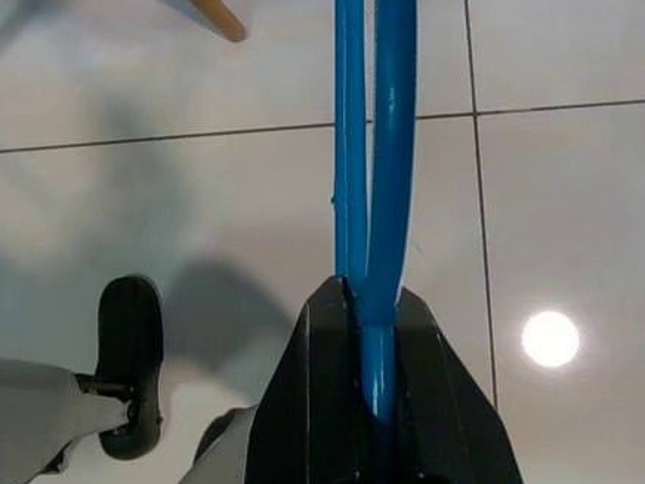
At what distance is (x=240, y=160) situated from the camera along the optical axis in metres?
0.644

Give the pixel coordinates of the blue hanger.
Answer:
(373, 159)

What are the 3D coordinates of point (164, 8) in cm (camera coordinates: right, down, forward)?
(-17.9, -26.5, 65.6)

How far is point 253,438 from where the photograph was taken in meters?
0.073

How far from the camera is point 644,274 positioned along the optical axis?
0.588 m

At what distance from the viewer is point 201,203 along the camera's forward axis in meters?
0.645

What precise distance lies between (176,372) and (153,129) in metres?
0.268

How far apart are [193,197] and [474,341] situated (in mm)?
330

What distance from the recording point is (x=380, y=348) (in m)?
0.079

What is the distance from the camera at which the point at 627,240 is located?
587 millimetres

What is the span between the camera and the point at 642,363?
23.30 inches

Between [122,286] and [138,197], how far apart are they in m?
0.100

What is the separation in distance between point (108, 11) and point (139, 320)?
1.163 feet

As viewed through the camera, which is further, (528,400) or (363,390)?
(528,400)

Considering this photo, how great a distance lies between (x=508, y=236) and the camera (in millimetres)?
601

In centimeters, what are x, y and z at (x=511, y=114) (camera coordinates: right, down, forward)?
(19.2, -13.0, 60.5)
